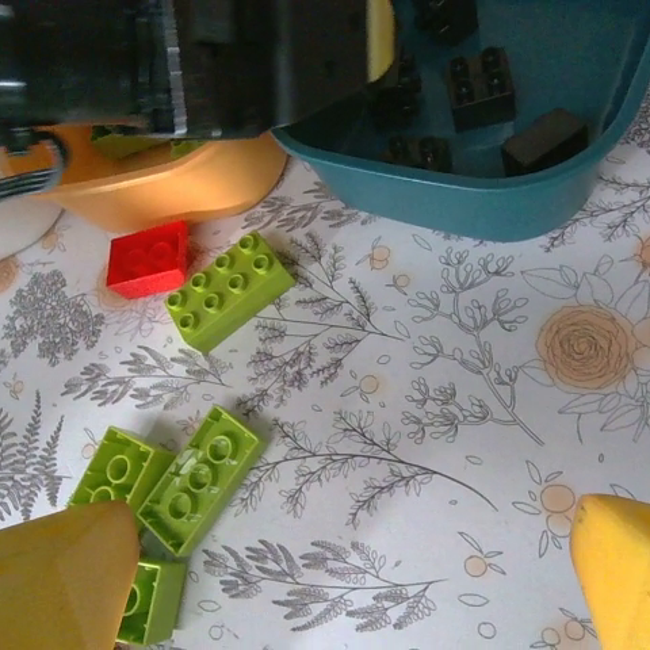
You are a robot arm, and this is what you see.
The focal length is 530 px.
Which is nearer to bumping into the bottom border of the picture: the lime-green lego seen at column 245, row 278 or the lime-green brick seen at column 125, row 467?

the lime-green brick

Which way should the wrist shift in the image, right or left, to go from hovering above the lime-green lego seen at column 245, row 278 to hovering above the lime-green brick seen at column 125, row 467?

left

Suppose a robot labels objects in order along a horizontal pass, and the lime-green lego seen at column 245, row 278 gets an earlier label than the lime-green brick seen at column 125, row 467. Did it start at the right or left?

right

